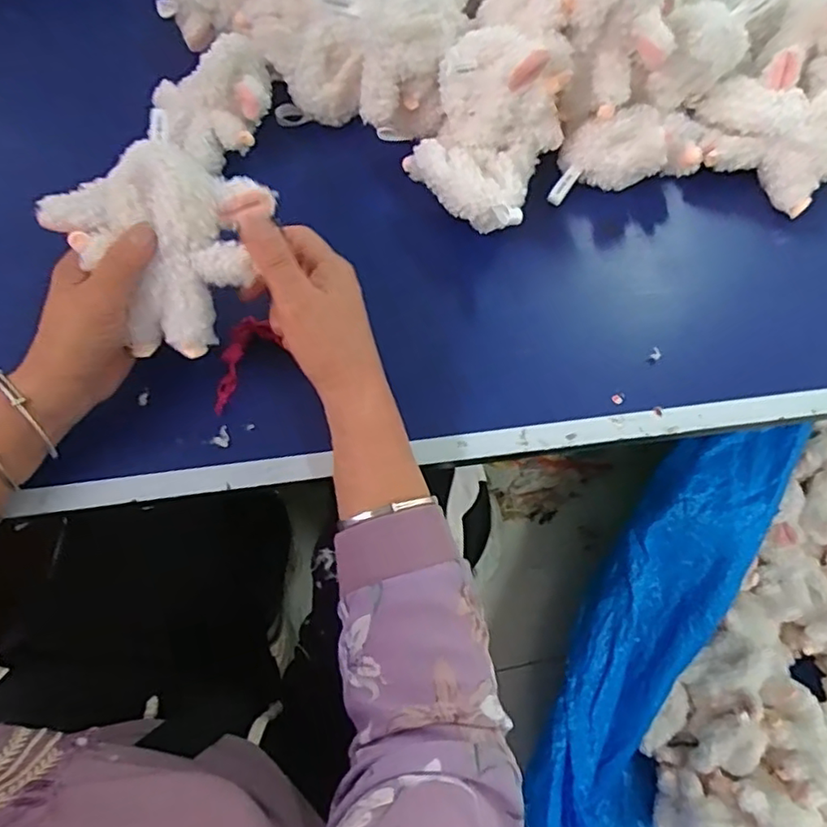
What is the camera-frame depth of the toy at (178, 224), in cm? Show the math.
Edges: (90, 181), (217, 343)
Actual size across the line of sight ~ 13.4 cm
Size in pixels = sqrt((217 - 90)**2 + (343 - 181)**2) = 206 px
Focal length ~ 610 px
Distance = focal length * actual size / size in pixels = 610 * 13.4 / 206 = 39.7 cm
